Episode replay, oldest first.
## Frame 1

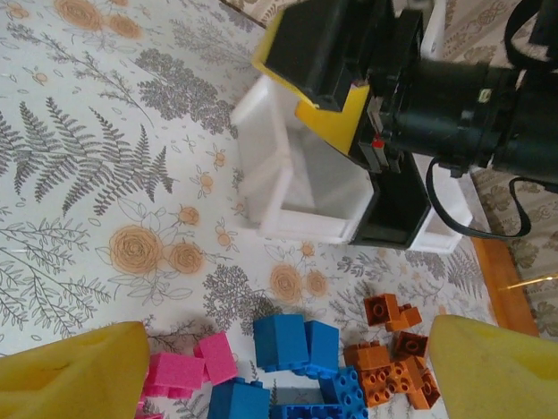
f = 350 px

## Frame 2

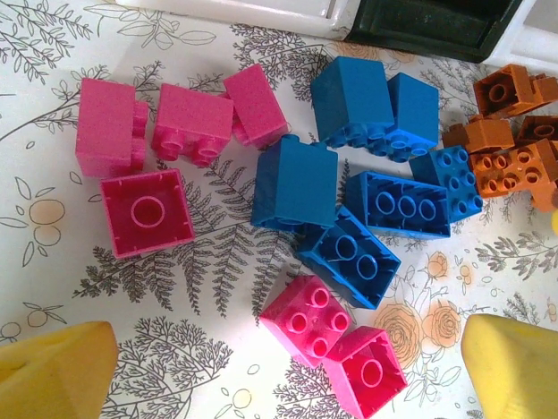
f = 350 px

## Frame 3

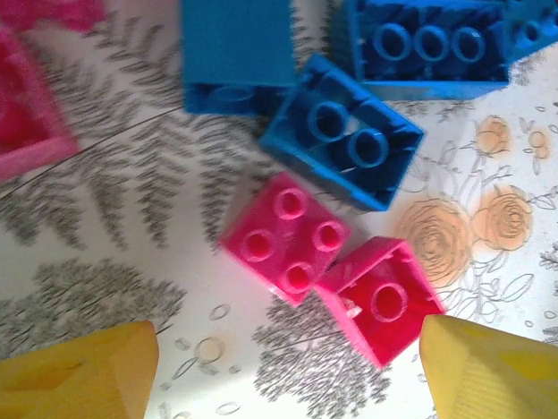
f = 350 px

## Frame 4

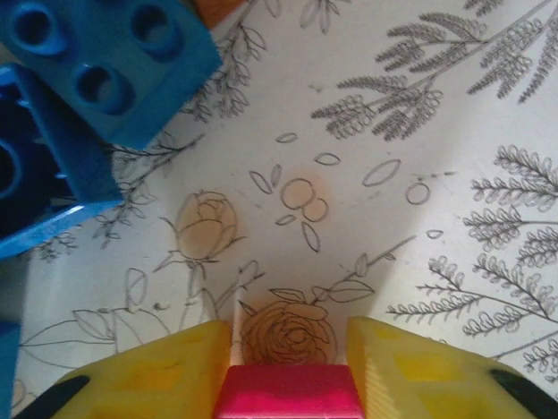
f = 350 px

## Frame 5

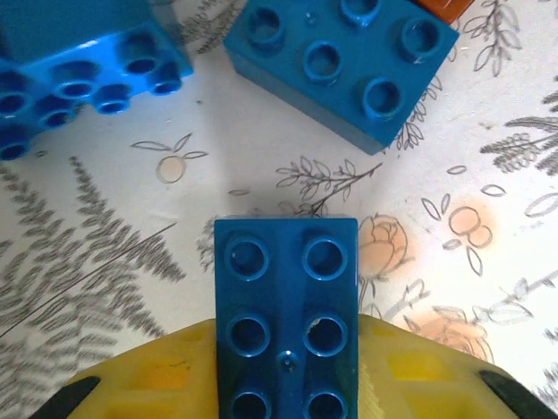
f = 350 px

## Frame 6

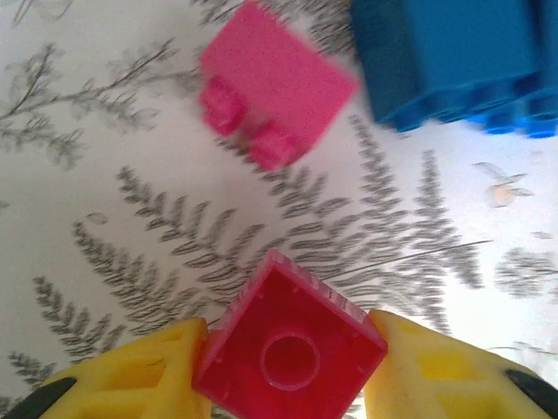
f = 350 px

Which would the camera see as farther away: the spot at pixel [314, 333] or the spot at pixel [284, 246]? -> The spot at pixel [284, 246].
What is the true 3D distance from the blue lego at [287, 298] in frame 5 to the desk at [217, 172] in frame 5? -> They're about 1.8 inches apart.
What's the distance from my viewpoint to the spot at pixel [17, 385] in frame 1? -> Roughly 2.7 inches from the viewpoint.
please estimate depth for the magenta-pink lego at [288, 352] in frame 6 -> The depth is 3.2 inches.
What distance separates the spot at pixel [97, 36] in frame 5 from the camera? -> Depth: 2.9 inches.
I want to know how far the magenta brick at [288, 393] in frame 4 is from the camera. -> The camera is 3.1 inches from the magenta brick at [288, 393] in frame 4.
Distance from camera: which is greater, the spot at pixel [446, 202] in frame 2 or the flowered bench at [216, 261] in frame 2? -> The spot at pixel [446, 202] in frame 2, I'd say.
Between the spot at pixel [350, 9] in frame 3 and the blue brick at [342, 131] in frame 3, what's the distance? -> Roughly 1.6 inches in a straight line.
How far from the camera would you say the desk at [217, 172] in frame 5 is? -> The depth is 4.1 inches.
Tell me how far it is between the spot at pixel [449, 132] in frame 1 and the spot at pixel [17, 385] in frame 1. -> Straight line: 8.1 inches.
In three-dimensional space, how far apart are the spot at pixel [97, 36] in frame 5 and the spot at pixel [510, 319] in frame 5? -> approx 5.1 inches
